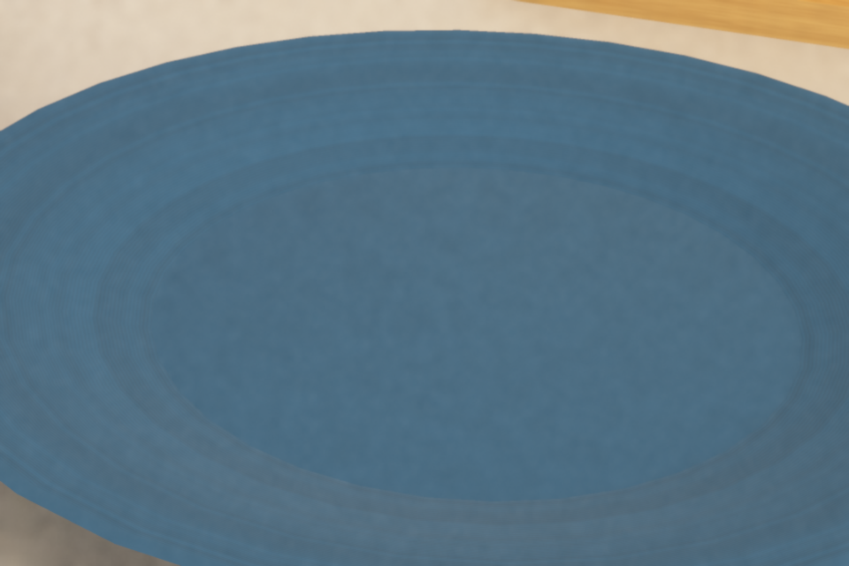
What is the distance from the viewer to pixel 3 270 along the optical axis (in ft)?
1.062

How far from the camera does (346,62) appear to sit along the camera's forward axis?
0.420 metres

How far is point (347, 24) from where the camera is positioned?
0.498 meters

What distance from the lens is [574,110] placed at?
1.349 ft

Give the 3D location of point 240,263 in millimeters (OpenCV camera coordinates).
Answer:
(-41, -4, 351)

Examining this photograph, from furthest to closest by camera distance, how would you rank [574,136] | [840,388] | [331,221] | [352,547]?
[574,136] → [331,221] → [840,388] → [352,547]

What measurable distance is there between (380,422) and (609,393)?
46mm

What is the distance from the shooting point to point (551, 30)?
1.635ft

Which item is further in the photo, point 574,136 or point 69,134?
point 574,136

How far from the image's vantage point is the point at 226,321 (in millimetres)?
329

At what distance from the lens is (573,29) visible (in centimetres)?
49.9

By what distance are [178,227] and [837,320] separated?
14.9 cm

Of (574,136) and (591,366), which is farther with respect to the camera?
(574,136)

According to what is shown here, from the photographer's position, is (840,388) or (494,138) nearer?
(840,388)

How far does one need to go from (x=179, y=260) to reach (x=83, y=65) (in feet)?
0.439

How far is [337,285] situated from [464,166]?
0.226 feet

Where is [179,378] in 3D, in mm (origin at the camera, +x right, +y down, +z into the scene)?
(-49, 19, 310)

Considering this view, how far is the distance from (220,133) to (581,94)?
0.096 meters

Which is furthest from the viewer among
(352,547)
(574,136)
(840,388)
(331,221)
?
(574,136)

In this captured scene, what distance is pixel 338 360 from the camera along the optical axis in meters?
0.317

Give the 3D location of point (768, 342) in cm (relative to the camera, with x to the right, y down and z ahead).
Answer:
(7.2, 1.2, 32.7)

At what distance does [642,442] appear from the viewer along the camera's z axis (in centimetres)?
29.5

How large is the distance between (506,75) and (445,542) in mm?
193
